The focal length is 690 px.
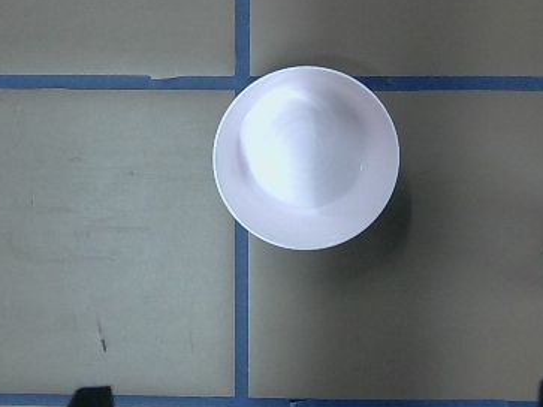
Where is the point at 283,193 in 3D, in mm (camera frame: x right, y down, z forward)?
(8, -7, 490)

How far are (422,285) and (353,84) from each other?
16.2cm

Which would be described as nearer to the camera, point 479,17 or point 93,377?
point 479,17

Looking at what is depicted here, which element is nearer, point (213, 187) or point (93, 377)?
point (213, 187)

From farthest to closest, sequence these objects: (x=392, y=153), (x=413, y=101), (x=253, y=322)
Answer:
(x=253, y=322)
(x=413, y=101)
(x=392, y=153)

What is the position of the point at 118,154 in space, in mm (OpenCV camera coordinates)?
(-108, -34, 489)

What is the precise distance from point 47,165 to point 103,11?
11.6cm

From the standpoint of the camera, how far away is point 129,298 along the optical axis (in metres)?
0.513

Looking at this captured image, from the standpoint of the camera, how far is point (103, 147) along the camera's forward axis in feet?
1.601

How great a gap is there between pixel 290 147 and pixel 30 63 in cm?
19.0

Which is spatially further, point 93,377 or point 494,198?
point 93,377

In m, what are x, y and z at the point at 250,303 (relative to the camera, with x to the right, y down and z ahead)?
(-0.015, 0.072, 0.512)

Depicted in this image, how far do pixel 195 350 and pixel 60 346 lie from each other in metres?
0.100

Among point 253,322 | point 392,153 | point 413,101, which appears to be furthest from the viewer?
point 253,322

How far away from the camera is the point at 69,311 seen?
51.6 centimetres

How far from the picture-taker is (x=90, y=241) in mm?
504

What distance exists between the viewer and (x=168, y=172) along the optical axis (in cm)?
49.1

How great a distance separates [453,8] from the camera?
1.513 feet

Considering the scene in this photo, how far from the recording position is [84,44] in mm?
472

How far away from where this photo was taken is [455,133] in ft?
1.576

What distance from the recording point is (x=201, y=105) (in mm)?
480

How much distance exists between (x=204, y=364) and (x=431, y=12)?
30.0 centimetres

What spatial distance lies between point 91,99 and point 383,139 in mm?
203
